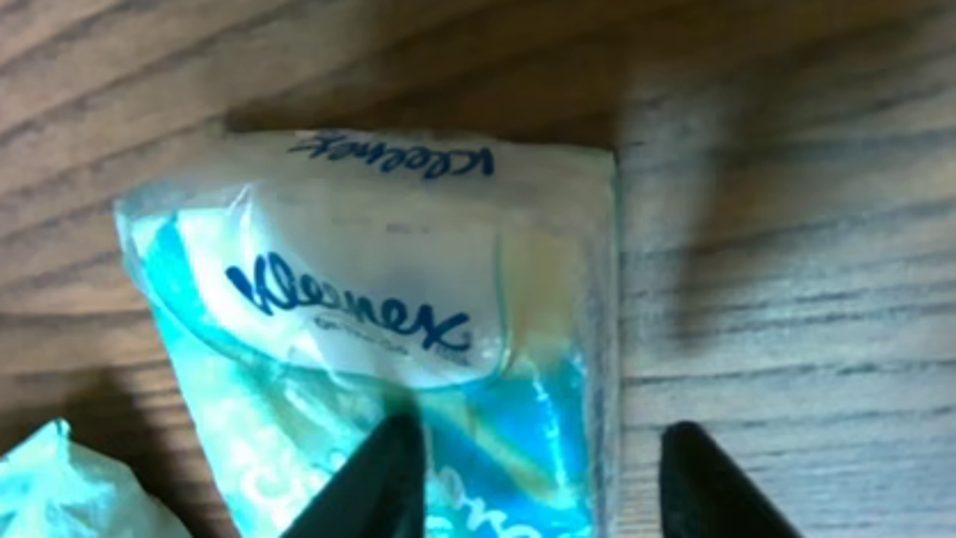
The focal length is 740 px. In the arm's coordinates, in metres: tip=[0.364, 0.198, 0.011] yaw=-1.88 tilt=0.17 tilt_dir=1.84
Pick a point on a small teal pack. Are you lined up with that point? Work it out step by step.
Small teal pack: at (373, 269)
Spot straight below the gripper: (561, 457)
Gap right in the picture ≈ -0.019 m
Gap up in the picture ≈ 0.030 m
Picture right, in the arm's axes = (cos(yaw), sin(yaw)) = (cos(-1.88), sin(-1.88)) = (-0.304, -0.953)
Picture up, in the arm's axes = (-sin(yaw), cos(yaw)) = (0.953, -0.304)
Move = gap right * picture right + gap up * picture up = -0.019 * (-0.304, -0.953) + 0.030 * (0.953, -0.304) = (0.034, 0.009) m
Goal = tip + move = (0.364, 0.198) + (0.034, 0.009) = (0.398, 0.207) m
Distance to move = sqrt(0.034^2 + 0.009^2) = 0.035 m
Lined up (within 0.02 m)? 0.035 >= 0.02, so no
